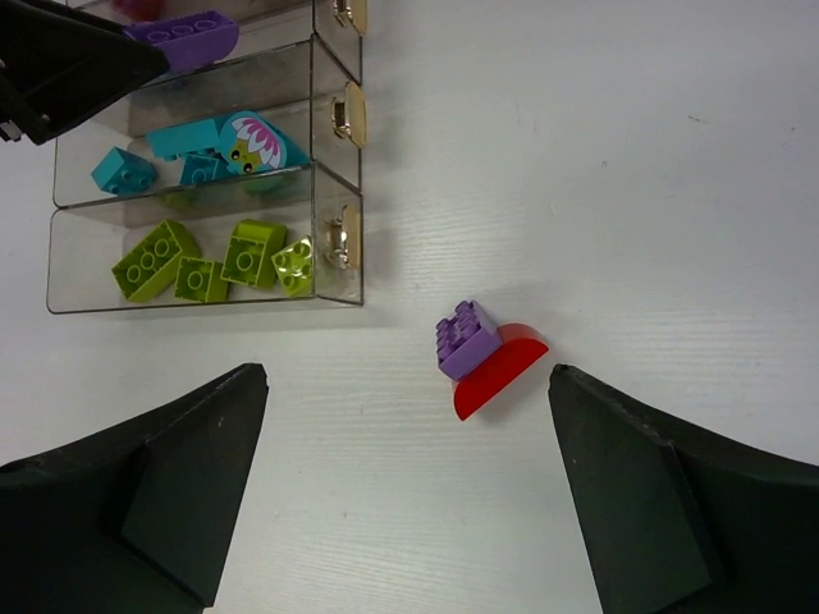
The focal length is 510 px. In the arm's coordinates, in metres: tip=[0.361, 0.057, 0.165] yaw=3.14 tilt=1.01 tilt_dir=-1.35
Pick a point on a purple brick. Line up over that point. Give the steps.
Purple brick: at (467, 339)
Spot straight below the gripper: (491, 369)
Gap right in the image ≈ -0.007 m
Gap up in the image ≈ 0.016 m
Image right, in the arm's axes = (cos(yaw), sin(yaw)) = (cos(3.14), sin(3.14)) = (-1.000, 0.002)
Image up, in the arm's axes = (-sin(yaw), cos(yaw)) = (-0.002, -1.000)
Move = gap right × image right + gap up × image up = -0.007 × (-1.000, 0.002) + 0.016 × (-0.002, -1.000) = (0.007, -0.016) m
Goal = tip + move = (0.361, 0.057) + (0.007, -0.016) = (0.368, 0.041) m
Distance to move = √(0.007² + (-0.016)²) = 0.017 m
Already lined up (within 0.02 m)? 0.017 < 0.02, so yes
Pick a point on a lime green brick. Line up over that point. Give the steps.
Lime green brick: at (146, 271)
Spot straight below the gripper: (491, 369)
Gap right in the image ≈ -0.266 m
Gap up in the image ≈ 0.075 m
Image right, in the arm's axes = (cos(yaw), sin(yaw)) = (cos(3.14), sin(3.14)) = (-1.000, 0.002)
Image up, in the arm's axes = (-sin(yaw), cos(yaw)) = (-0.002, -1.000)
Move = gap right × image right + gap up × image up = -0.266 × (-1.000, 0.002) + 0.075 × (-0.002, -1.000) = (0.266, -0.076) m
Goal = tip + move = (0.361, 0.057) + (0.266, -0.076) = (0.627, -0.019) m
Distance to move = √(0.266² + (-0.076)²) = 0.277 m
Already lined up (within 0.02 m)? 0.277 ≥ 0.02, so no
